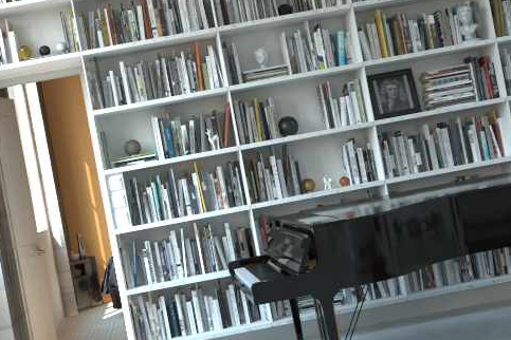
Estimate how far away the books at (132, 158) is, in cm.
588.4
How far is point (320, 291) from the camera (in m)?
5.90
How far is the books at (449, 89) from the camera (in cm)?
596.2
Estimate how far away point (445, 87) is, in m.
5.96
